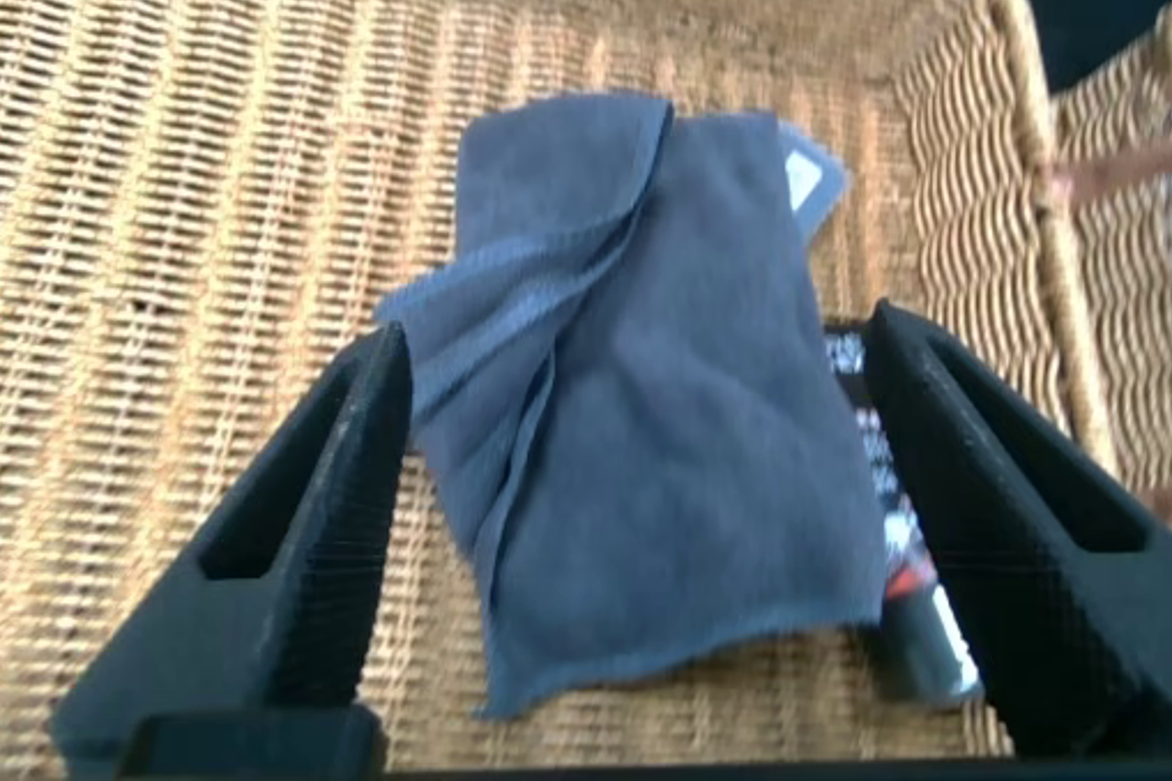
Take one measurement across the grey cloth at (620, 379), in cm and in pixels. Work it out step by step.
Physical span ≈ 16.3 cm
Endpoints: (547, 102), (694, 655)
Span in pixels = √((694 − 547)² + (655 − 102)²) = 572 px
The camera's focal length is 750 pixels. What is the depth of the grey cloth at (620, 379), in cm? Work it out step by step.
Distance from the camera = focal length × physical span ÷ span in pixels = 750 × 16.3 ÷ 572 = 21.4 cm
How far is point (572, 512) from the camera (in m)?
0.20
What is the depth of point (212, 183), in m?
0.23
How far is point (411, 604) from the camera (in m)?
0.21
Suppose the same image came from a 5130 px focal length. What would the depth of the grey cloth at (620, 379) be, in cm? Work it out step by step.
Distance from the camera = focal length × physical span ÷ span in pixels = 5130 × 16.3 ÷ 572 = 146.2 cm
